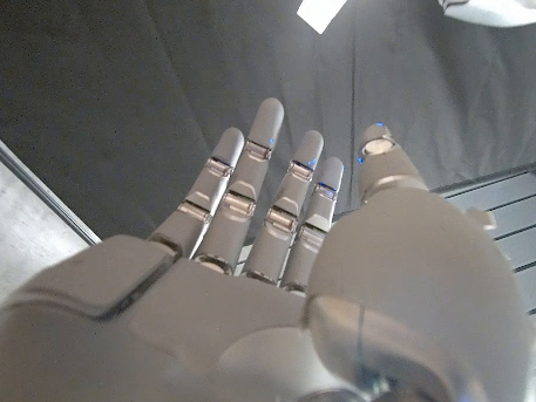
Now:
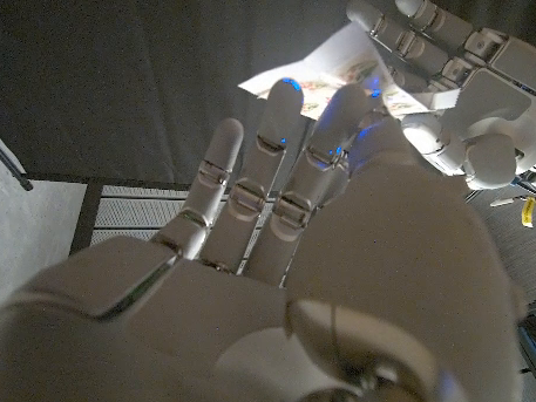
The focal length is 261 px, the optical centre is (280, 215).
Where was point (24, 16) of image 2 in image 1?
[112, 144]
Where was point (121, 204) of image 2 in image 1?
hidden
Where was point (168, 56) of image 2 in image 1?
[217, 127]
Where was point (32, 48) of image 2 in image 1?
[120, 166]
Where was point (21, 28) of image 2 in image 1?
[112, 154]
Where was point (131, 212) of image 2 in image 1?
hidden
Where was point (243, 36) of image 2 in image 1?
[273, 82]
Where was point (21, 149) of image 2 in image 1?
hidden
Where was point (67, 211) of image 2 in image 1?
hidden
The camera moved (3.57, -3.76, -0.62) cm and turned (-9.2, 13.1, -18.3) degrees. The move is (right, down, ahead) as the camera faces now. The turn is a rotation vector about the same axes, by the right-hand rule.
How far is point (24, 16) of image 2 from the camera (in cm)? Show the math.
Same point in image 1: (112, 144)
Lens distortion: small, but non-square pixels can throw off triangulation
Depth by eye ≈ 46.0 cm
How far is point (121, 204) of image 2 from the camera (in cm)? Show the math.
Same point in image 1: hidden, so can't triangulate
Depth by eye ≈ 145.6 cm
